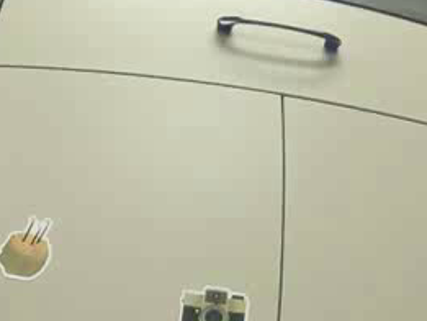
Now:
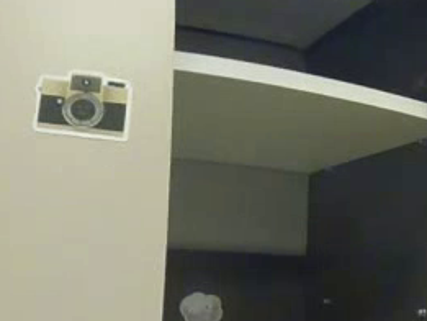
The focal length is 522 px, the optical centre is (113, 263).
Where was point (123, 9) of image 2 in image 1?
[241, 226]
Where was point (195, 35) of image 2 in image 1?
hidden
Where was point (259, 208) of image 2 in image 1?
out of view
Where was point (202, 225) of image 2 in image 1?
out of view
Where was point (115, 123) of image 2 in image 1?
out of view
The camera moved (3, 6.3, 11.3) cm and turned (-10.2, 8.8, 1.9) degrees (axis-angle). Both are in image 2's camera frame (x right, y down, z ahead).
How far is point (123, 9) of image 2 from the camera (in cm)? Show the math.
Same point in image 1: (241, 226)
Lens distortion: too large to triangulate
Estimated depth ≈ 25.9 cm
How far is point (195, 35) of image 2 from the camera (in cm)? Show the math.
Same point in image 1: hidden, so can't triangulate
Estimated depth ≈ 54.8 cm
